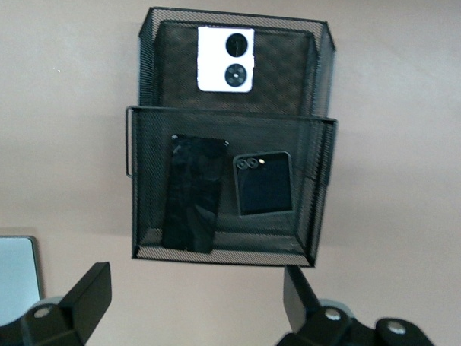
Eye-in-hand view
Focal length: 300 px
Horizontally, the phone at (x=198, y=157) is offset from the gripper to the left.
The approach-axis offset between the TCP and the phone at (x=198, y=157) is 22.0 centimeters.
